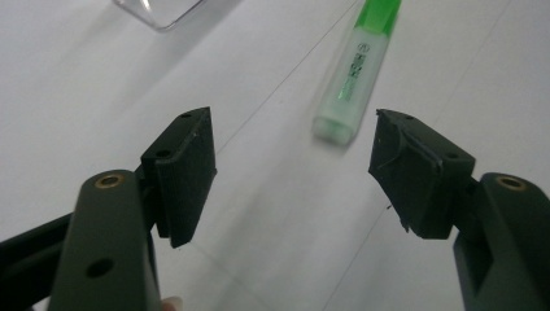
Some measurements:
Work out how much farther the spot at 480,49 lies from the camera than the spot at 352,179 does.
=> about 0.035 m
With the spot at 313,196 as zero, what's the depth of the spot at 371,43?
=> about 0.023 m
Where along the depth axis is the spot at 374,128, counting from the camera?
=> about 0.168 m
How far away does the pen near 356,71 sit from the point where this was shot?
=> about 0.167 m
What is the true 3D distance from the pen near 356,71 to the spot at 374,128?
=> about 0.036 m
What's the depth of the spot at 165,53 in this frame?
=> about 0.193 m
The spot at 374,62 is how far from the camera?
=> about 0.173 m
